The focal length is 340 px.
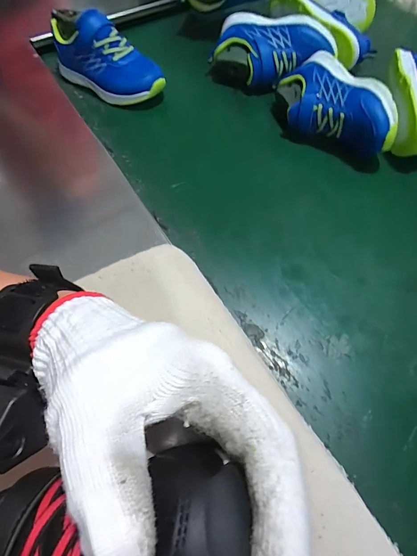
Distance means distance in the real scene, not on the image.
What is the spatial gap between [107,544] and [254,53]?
0.556 meters

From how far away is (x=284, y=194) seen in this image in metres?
0.425

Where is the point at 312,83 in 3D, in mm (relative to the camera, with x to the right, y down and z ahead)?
(132, -247, 427)

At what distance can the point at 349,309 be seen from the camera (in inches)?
13.35

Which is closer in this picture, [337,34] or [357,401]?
[357,401]

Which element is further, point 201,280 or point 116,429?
point 201,280

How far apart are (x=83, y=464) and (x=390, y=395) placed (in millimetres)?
274

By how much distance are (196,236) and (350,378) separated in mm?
211

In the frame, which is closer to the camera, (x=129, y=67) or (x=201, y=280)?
(x=201, y=280)

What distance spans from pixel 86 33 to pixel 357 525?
592mm

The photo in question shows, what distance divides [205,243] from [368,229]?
195 mm

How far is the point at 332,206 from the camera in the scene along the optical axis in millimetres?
416

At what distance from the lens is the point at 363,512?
22.6 cm

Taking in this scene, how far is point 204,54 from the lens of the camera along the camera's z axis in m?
0.552

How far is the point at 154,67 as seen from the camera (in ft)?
1.580

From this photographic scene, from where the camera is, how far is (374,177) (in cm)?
42.9

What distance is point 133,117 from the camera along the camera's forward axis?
1.595ft

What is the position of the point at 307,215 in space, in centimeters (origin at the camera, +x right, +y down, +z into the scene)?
(12.0, -7.5, 40.8)

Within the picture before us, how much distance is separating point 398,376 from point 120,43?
52.3 centimetres

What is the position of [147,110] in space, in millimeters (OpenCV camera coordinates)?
(-89, -243, 490)

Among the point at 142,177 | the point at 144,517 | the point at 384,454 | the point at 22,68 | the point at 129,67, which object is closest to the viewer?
the point at 144,517

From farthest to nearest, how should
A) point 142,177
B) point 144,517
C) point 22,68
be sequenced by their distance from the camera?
point 22,68 > point 142,177 > point 144,517

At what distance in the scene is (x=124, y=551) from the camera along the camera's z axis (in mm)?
94
